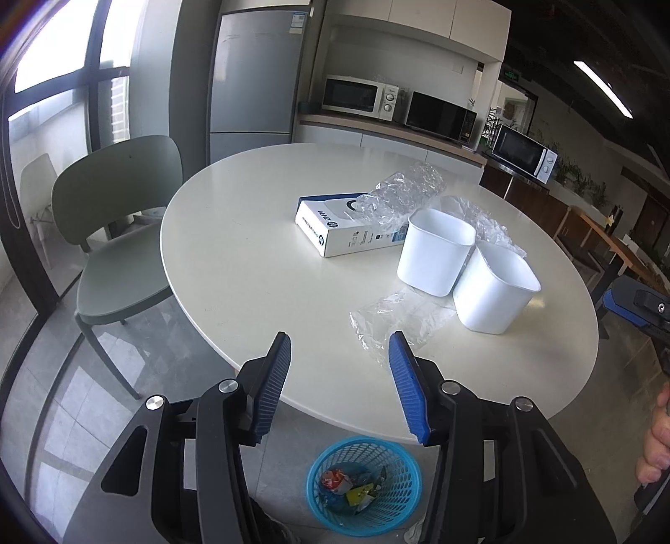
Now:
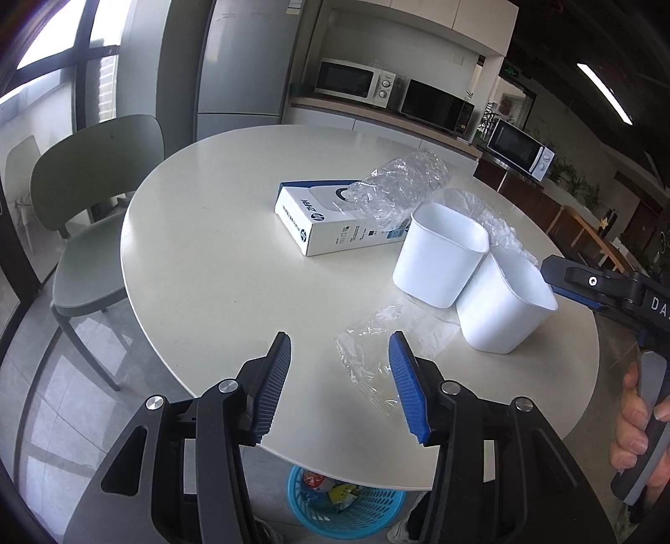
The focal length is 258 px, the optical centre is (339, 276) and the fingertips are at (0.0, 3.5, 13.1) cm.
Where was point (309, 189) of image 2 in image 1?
[324, 202]
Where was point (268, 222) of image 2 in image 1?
[289, 231]
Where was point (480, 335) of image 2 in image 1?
[473, 317]
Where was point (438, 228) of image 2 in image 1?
[432, 228]
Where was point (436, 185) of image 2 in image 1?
[432, 193]
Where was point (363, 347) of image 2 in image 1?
[371, 323]
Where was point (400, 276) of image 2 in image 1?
[402, 271]
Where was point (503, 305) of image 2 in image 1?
[491, 289]
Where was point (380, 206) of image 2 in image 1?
[383, 213]
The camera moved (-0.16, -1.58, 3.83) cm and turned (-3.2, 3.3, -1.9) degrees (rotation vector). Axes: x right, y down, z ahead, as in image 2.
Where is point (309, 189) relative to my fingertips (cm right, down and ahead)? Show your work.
Match in image 1: (324, 202)
Lens distortion: small
Without the rotation = (324, 202) rotated by (3.2, -3.3, 1.9) degrees = (311, 185)
Parallax in y = 185 − 189 = -4 px, too small to triangulate
Depth ≈ 22.1 cm
Right of the camera ≈ -2.6 cm
Down from the camera ≈ -7.8 cm
Offset = (right, down, depth) − fingertips = (-2.6, -7.8, 22.1) − (0.0, 3.5, 13.1) = (-2.6, -11.3, 9.0) cm
Would the fingertips close on that exact spot? no
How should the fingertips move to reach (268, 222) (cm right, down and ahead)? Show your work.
Match in image 1: (289, 231)
Lens distortion: small
Without the rotation = (289, 231) rotated by (3.2, -3.3, 1.9) degrees = (275, 213)
Parallax in y = 213 − 222 = -9 px, too small to triangulate
Depth ≈ 22.8 cm
Right of the camera ≈ -6.5 cm
Down from the camera ≈ -5.0 cm
Offset = (right, down, depth) − fingertips = (-6.5, -5.0, 22.8) − (0.0, 3.5, 13.1) = (-6.5, -8.5, 9.7) cm
Would the fingertips close on that exact spot? no
